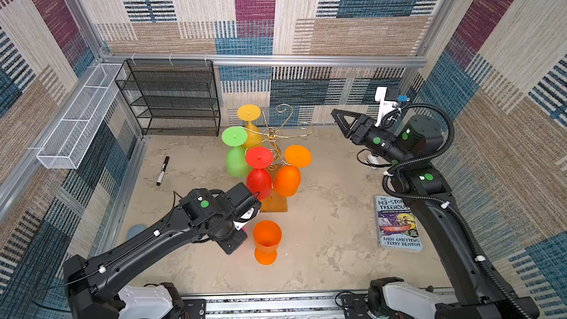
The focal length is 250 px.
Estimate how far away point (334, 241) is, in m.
0.888
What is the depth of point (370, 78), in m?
1.080
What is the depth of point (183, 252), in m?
0.865
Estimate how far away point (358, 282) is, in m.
0.807
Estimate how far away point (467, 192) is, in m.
0.789
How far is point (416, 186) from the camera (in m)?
0.488
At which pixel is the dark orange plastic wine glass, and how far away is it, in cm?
(267, 235), 79.6 cm
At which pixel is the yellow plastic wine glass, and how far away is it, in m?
(250, 112), 0.802 m
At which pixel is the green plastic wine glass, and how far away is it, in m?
(234, 137), 0.742 m
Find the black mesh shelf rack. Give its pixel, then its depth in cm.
(154, 90), 109.1 cm
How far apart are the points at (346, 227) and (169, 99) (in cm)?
90.4
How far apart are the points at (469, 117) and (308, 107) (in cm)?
59.0
